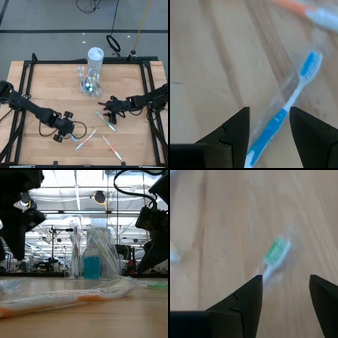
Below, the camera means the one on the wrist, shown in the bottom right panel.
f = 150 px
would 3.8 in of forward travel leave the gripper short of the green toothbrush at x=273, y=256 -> no
